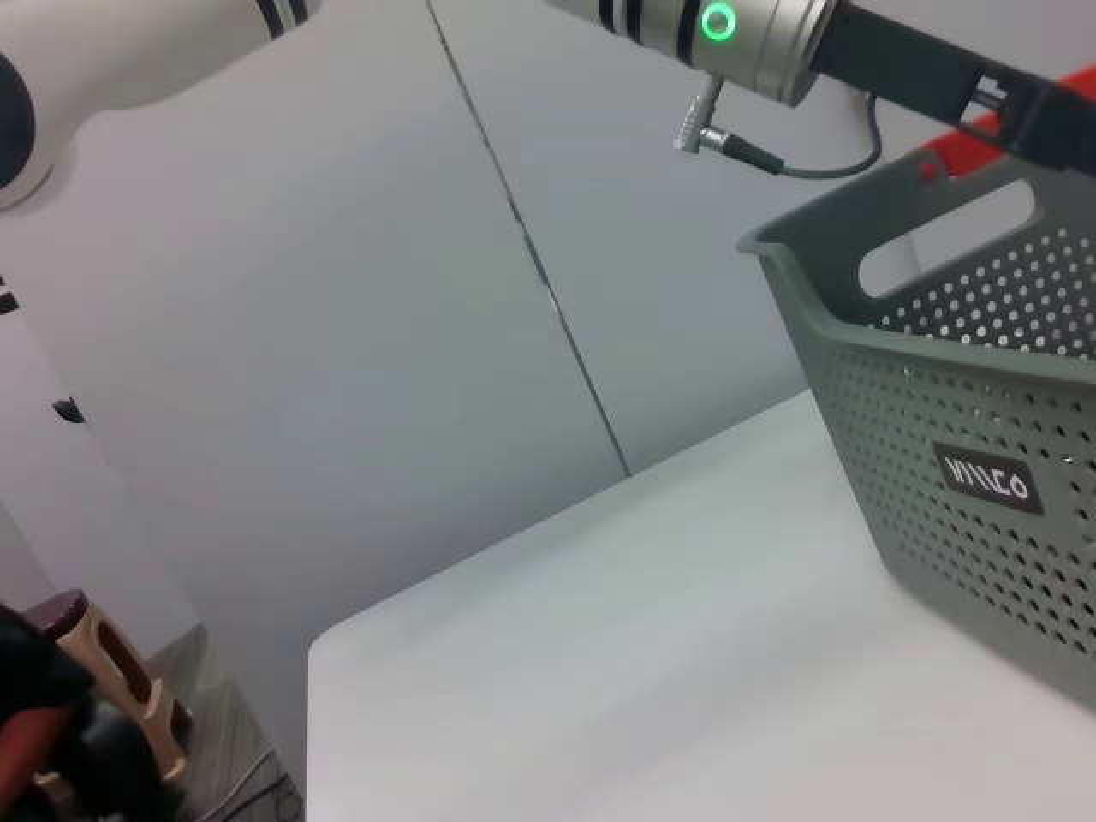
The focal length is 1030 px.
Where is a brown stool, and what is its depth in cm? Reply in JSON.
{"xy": [65, 617], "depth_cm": 222.0}
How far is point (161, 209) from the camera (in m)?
0.87
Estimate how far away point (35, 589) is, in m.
2.91
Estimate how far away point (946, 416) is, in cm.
39.4
